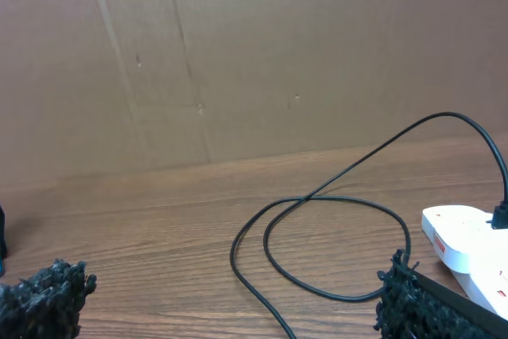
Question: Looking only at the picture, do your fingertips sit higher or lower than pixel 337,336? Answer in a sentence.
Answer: In the picture, the fingertips appear higher than pixel 337,336.

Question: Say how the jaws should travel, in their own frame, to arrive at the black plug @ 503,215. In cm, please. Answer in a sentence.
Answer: The gripper should go 22.7 cm right, 7.7 cm down and 15.1 cm forward.

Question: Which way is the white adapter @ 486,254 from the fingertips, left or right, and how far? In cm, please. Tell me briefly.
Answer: Probably 21.1 cm right.

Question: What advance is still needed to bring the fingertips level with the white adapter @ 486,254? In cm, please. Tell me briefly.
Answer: 13.5 cm more.

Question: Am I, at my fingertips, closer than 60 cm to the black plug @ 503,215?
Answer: yes

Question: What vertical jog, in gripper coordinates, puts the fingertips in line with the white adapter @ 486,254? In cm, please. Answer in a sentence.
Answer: Shift 10.5 cm down.

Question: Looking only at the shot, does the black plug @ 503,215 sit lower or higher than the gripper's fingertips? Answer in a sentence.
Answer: In the shot, the black plug @ 503,215 appears higher than the gripper's fingertips.

